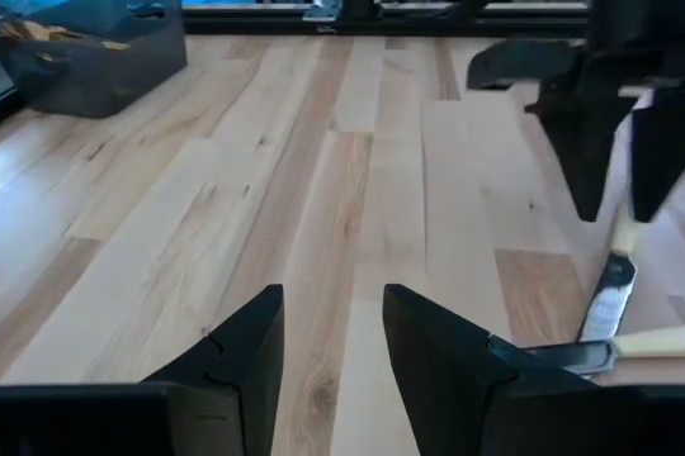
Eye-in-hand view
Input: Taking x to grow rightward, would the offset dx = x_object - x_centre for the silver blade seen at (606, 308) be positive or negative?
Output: positive
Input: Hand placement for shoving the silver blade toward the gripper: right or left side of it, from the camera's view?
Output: right
